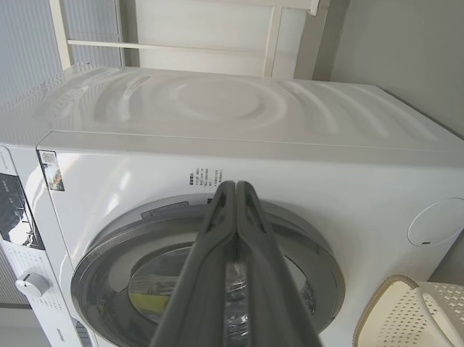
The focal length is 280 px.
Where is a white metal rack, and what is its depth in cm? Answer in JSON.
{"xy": [277, 1], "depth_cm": 96.0}
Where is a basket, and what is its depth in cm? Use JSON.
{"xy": [408, 329], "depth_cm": 53.2}
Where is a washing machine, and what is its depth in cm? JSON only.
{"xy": [100, 159], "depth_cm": 36.5}
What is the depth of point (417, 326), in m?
0.53
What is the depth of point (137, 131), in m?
0.41
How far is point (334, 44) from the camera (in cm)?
94.2
